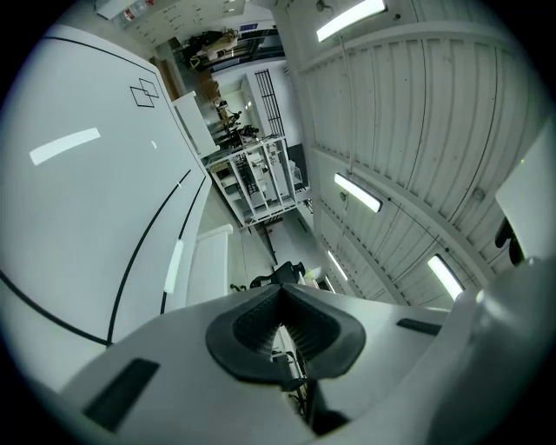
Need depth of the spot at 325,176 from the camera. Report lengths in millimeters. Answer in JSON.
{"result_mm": 3570}
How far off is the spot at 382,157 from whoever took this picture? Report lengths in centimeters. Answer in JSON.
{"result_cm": 158.4}
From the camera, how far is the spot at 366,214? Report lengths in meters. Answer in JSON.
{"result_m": 2.524}
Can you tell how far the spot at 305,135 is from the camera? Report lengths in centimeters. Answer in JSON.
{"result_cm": 309.8}
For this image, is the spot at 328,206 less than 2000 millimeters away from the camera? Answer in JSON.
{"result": false}
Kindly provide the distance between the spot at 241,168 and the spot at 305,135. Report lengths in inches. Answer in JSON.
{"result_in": 100.0}
